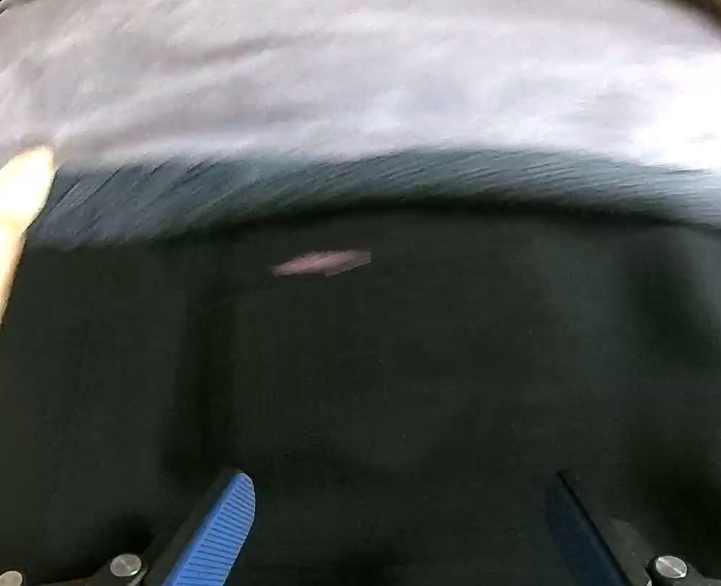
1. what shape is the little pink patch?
it's a thin, elongated sliver that tapers to a point on the left.
2. Estimate how far from the lens point (x=271, y=67) is.
I'd say 0.239 m.
3. What is the distance between the lilac bed sheet at (x=364, y=76) and point (x=613, y=236), measured point to point?
I get 0.153 m.
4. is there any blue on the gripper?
yes, on its fingers
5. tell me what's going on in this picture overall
a gripper with its jaws spread apart is facing a big dark surface with a small pinkish patch on it. behind that there's a blurry greyish band and some pale, wrinkled fabric. part of a light yellowish object pokes in at the left edge.
